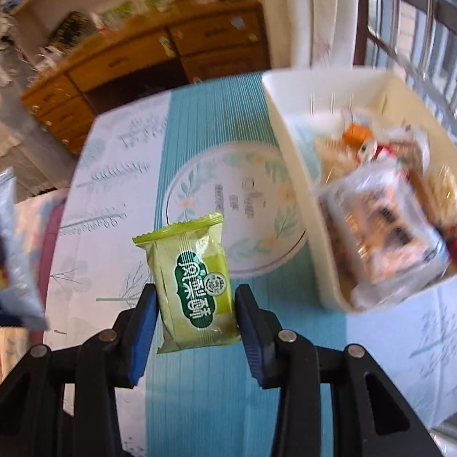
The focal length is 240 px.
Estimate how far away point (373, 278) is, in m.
0.138
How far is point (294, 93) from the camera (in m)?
0.299
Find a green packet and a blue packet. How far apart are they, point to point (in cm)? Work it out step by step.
Green packet: at (186, 257), depth ≈ 12.3 cm
Blue packet: at (6, 296), depth ≈ 8.4 cm
Offset across the image ≈ 8.8 cm
Depth offset = 12.3 - 8.4 = 3.9 cm
Distance = √(offset across the image² + depth offset²) = √(8.8² + 3.9²) = 9.6 cm
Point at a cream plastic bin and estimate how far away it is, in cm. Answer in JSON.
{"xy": [309, 99], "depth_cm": 30.7}
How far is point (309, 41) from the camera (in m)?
0.331
